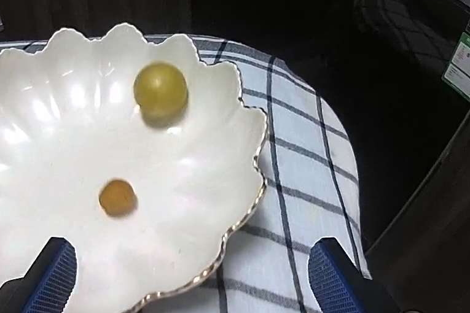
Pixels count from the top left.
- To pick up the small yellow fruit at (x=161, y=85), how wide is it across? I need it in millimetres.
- 47 millimetres
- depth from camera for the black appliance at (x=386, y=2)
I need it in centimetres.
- 38.8 centimetres
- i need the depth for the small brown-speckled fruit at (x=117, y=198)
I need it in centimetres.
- 27.9 centimetres
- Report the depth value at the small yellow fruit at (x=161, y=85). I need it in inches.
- 12.8 inches
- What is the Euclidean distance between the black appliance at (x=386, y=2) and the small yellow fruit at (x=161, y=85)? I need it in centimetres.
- 29.0 centimetres
